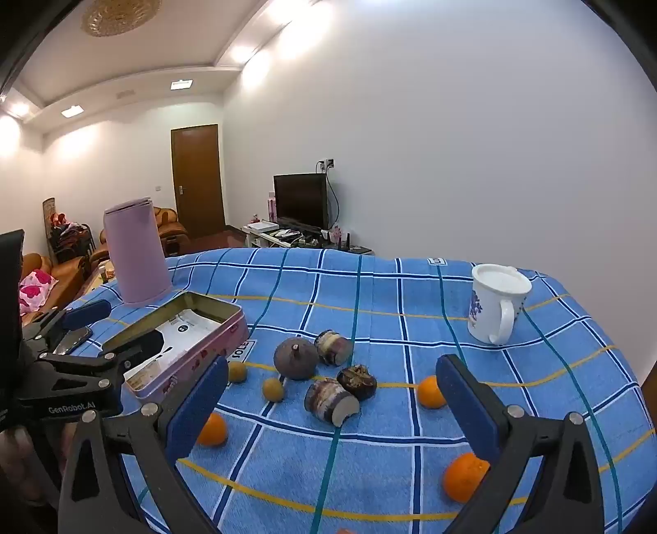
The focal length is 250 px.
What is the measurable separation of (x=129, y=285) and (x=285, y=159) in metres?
2.241

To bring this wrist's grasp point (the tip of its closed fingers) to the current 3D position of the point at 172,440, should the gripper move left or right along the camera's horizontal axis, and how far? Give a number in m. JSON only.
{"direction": "left", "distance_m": 0.052}

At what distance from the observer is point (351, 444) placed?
0.652 ft

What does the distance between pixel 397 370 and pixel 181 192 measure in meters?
4.497

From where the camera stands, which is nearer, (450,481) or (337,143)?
(450,481)

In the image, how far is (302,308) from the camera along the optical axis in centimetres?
42.2

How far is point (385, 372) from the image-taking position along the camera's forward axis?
288mm

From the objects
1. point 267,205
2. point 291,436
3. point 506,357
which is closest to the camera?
point 291,436

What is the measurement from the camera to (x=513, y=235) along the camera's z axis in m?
0.975

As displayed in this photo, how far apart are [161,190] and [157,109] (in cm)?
151.5

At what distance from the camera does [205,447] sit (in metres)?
0.185

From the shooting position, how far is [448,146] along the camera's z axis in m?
1.091

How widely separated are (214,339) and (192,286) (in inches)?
11.04

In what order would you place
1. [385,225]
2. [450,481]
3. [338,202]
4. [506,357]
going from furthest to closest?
1. [338,202]
2. [385,225]
3. [506,357]
4. [450,481]

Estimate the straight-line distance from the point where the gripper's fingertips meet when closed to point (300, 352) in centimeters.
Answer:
14.9

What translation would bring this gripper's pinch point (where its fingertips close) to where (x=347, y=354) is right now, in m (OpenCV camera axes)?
(0.019, 0.053, 0.180)

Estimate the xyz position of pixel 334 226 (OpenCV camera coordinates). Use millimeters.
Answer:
(21, -448, 1978)

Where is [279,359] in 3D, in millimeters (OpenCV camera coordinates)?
(-60, 86, 272)

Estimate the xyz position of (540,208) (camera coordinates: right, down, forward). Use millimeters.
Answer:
(951, -343, 820)

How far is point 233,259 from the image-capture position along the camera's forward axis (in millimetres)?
527

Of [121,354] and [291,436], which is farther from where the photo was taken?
[291,436]

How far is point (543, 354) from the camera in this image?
257 mm

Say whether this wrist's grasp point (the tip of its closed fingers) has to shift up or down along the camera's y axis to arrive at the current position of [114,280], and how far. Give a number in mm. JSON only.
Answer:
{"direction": "up", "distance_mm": 43}

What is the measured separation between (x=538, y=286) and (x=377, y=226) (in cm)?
135.1

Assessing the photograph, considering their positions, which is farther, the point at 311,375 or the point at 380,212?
the point at 380,212

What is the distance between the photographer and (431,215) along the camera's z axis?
1317 millimetres

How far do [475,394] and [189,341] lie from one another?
1.269 feet
